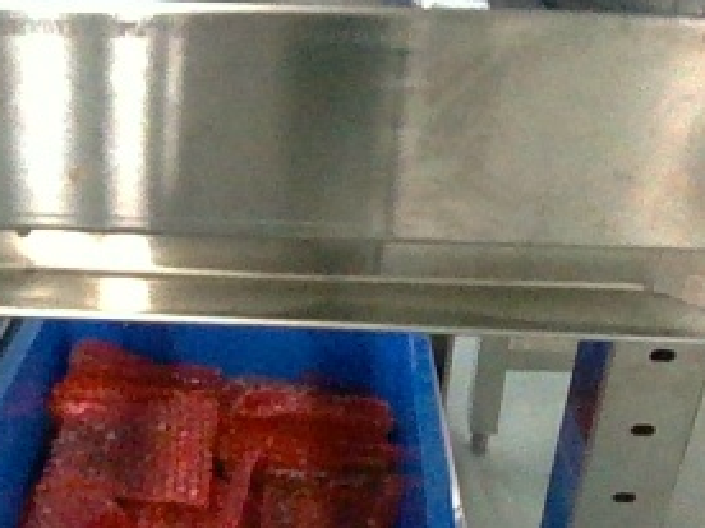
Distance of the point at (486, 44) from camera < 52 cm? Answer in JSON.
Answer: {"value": true}
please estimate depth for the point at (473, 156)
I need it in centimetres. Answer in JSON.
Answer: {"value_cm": 28.7}
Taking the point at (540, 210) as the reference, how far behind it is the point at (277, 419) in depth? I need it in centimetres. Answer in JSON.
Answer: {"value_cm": 57.2}
